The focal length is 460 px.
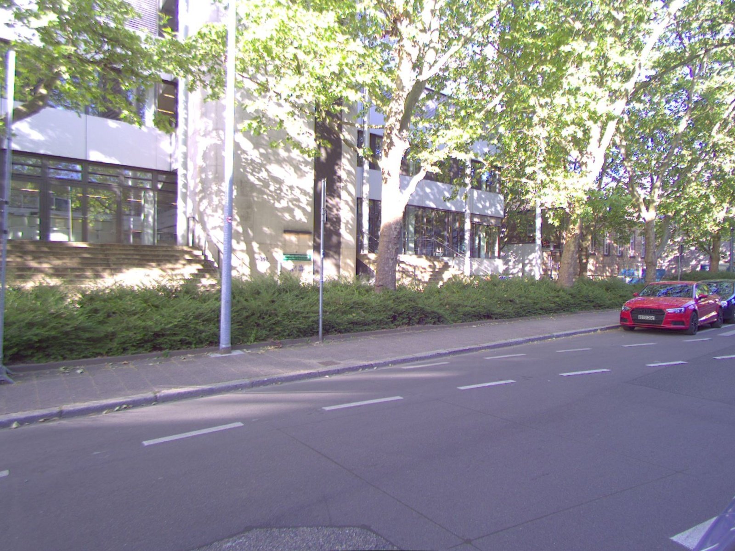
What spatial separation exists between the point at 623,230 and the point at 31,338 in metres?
49.3

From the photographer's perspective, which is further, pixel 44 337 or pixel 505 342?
pixel 505 342

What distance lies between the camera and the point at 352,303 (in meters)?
10.5

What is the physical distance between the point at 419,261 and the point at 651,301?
11.6m

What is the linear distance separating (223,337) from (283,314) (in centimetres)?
158

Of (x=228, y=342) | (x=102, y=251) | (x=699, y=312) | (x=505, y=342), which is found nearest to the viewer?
(x=228, y=342)

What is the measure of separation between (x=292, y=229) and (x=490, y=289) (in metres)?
8.00

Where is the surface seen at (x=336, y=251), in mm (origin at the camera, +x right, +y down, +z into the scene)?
(-1303, -990, 19364)

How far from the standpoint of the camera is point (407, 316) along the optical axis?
11.1 meters

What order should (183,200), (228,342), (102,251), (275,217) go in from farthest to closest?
(275,217) → (183,200) → (102,251) → (228,342)

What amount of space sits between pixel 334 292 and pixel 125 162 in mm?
12878

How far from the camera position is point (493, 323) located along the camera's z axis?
12516mm

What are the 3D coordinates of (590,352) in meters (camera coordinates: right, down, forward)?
(4.37, 1.46, 8.78)

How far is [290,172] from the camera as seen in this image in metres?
18.0

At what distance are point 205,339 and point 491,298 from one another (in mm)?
8468

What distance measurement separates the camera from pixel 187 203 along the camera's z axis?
699 inches

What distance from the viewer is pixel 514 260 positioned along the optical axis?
44.1 meters

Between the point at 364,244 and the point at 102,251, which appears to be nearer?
the point at 102,251

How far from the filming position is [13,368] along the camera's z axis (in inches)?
254

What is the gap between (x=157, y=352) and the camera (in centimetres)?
758

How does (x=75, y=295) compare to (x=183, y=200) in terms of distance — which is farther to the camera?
(x=183, y=200)

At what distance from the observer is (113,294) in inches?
327

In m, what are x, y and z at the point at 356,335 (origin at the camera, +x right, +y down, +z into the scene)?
(-0.24, 1.26, 10.00)
